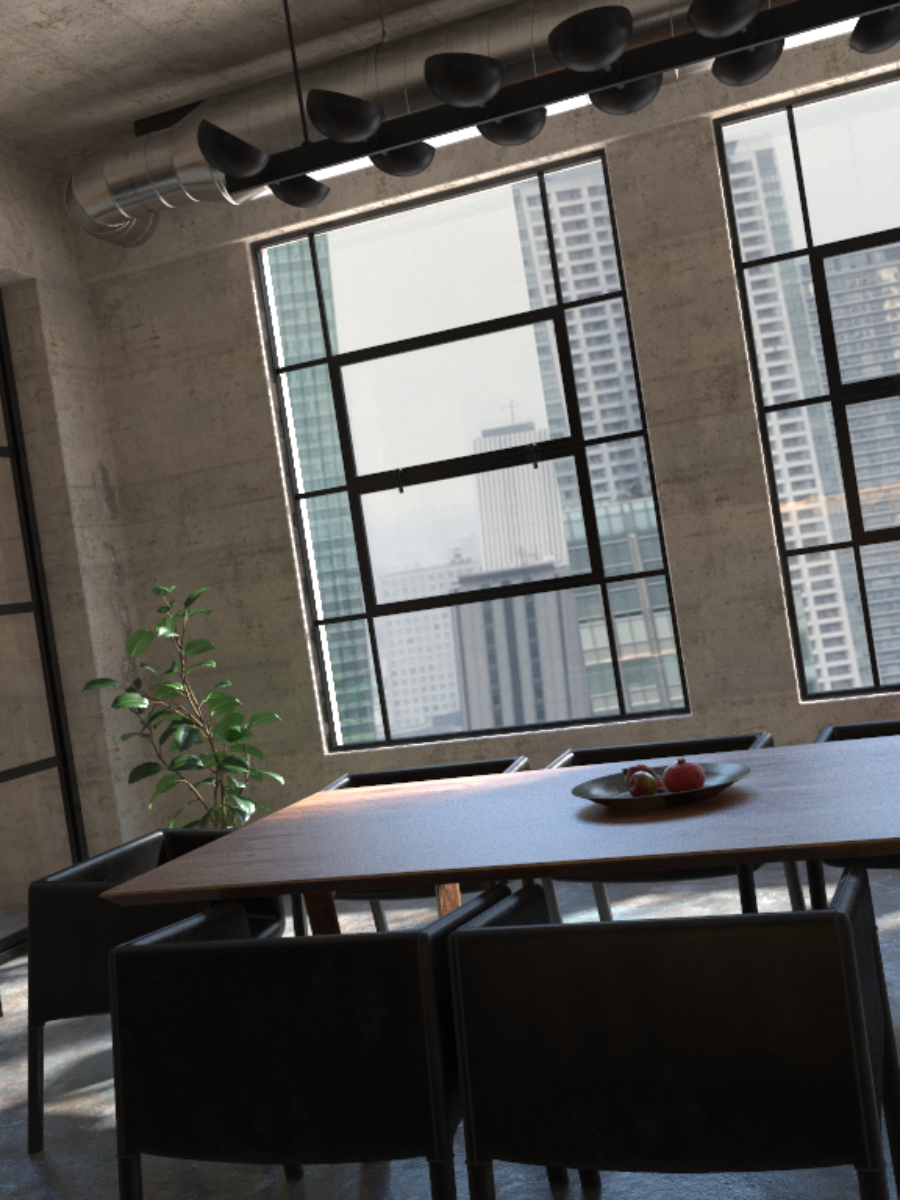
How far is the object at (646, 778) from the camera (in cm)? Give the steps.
Opposite edges: (624, 784), (664, 784)
Real size ≈ 9.9 cm
Size in the image = 664 - 624 = 40 px
Focal length ≈ 1390 px
Distance from the camera = focal length × real size / size in the image = 1390 × 9.9 / 40 = 344.0 cm
